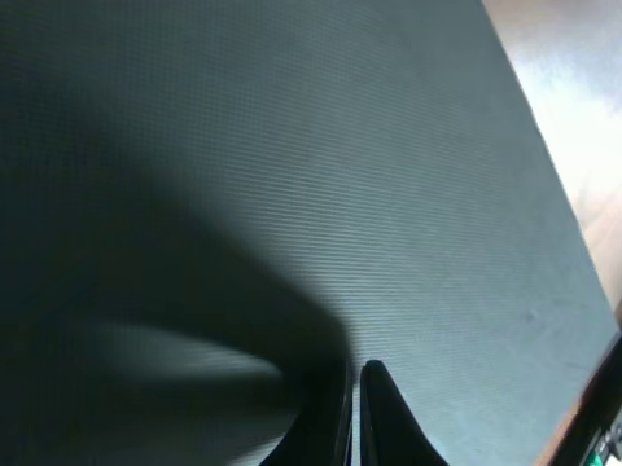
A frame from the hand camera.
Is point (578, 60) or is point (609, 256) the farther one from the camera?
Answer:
point (609, 256)
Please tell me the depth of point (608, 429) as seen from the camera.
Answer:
36.0cm
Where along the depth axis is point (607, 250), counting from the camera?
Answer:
36.2cm
